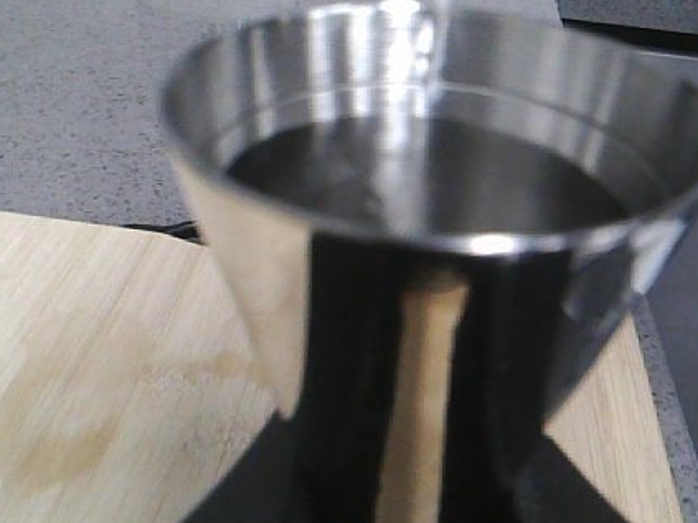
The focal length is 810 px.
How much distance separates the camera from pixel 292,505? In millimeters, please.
About 79 millimetres.
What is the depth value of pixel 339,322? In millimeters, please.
About 63 millimetres.
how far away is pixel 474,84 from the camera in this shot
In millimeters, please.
About 105 millimetres.
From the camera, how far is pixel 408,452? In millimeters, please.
About 71 millimetres.
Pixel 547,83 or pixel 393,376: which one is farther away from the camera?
Pixel 547,83.
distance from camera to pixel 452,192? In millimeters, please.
About 99 millimetres.
